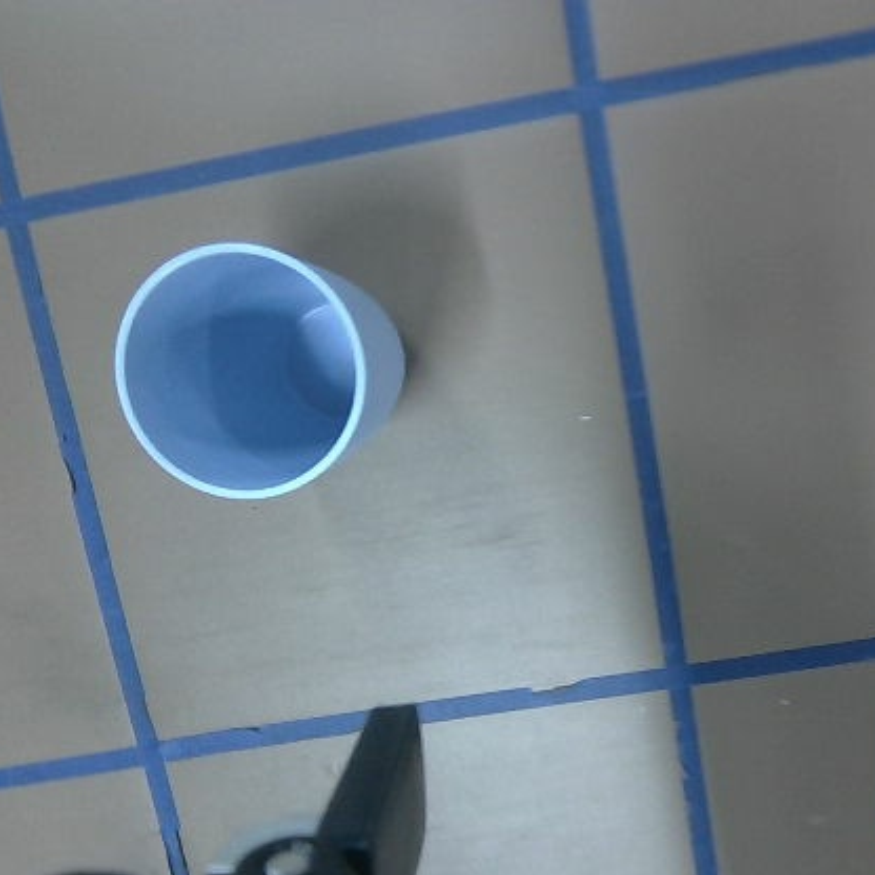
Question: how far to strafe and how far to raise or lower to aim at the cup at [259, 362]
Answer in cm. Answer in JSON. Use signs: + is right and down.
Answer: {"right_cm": -14.7, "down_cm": -4.4}

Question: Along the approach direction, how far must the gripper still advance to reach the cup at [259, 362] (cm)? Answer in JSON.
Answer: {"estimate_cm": 24.8}

